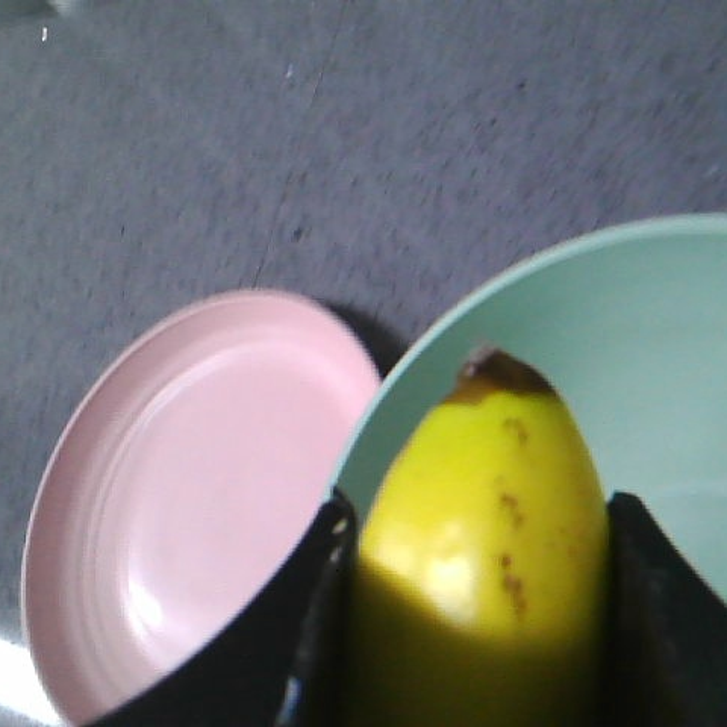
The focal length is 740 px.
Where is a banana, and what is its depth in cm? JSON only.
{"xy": [480, 576], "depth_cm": 8.7}
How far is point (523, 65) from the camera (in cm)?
38.7
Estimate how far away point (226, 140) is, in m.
0.464
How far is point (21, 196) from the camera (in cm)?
53.3
